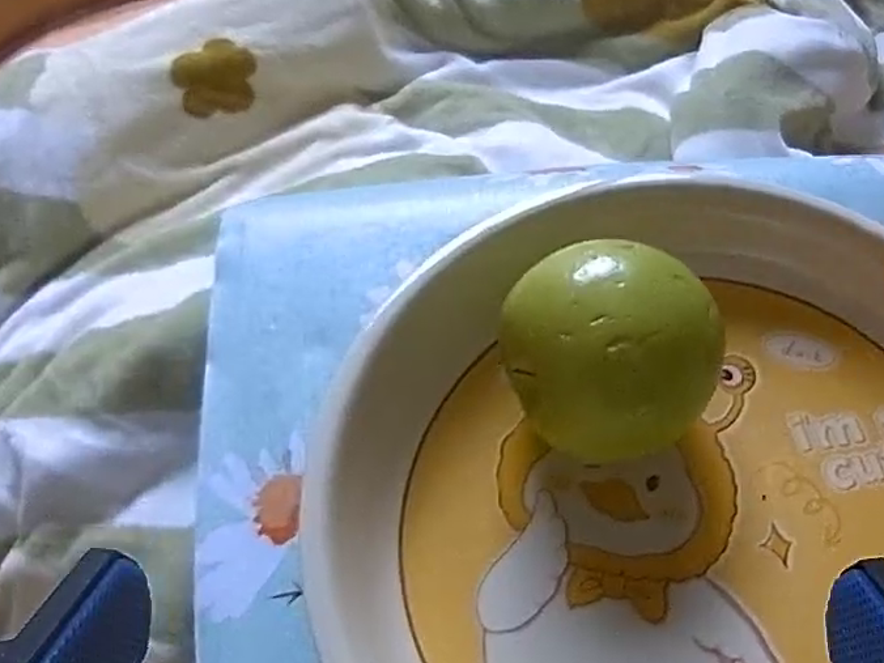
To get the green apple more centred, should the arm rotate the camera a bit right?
yes
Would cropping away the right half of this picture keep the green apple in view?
no
